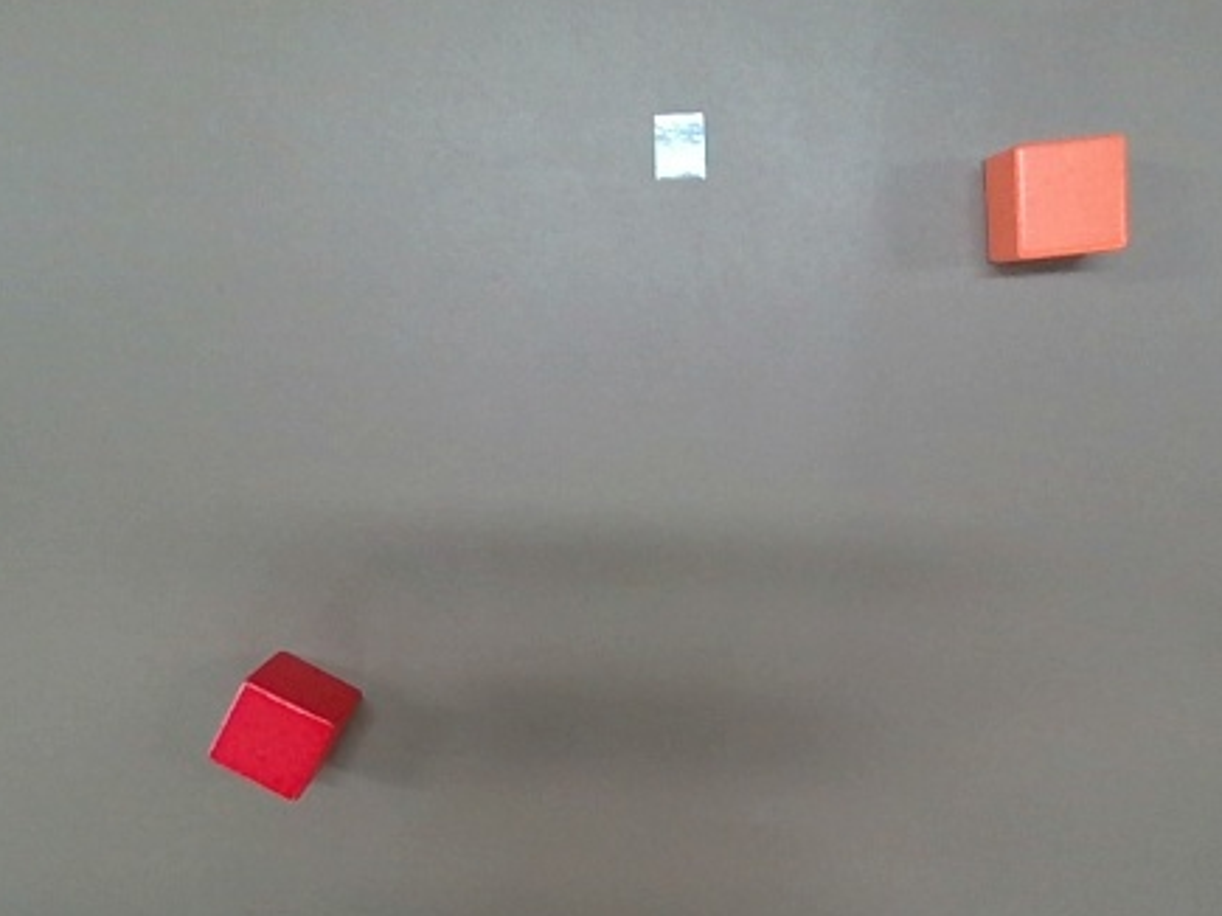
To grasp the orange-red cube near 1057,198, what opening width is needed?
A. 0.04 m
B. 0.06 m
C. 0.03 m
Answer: B
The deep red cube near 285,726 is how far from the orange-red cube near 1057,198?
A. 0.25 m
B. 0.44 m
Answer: B
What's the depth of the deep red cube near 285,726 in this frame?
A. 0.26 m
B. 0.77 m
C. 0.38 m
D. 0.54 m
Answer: D
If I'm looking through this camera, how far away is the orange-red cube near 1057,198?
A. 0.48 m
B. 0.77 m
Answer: A
